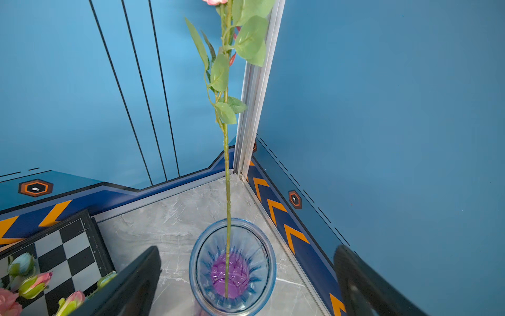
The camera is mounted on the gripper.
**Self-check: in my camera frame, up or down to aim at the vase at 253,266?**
down

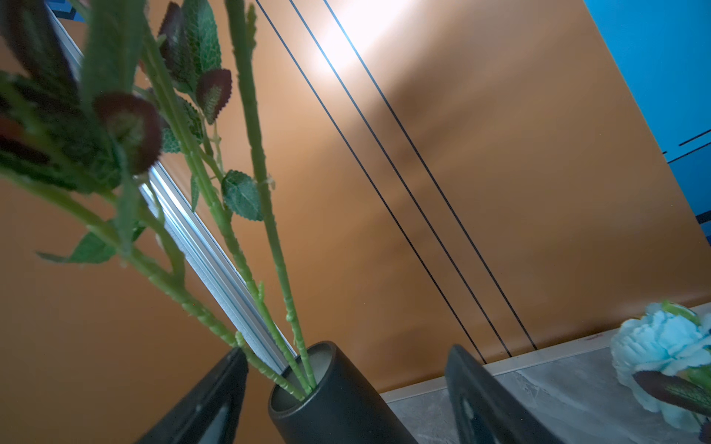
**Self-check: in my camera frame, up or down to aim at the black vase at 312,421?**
down

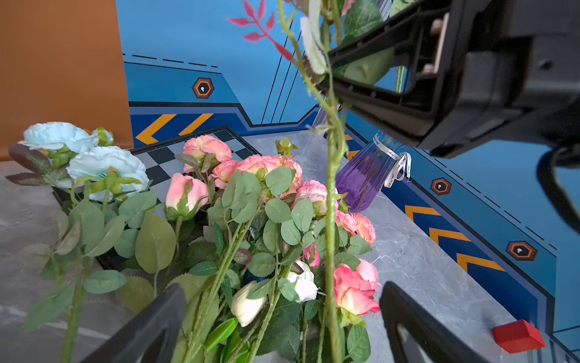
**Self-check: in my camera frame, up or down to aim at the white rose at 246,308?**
down

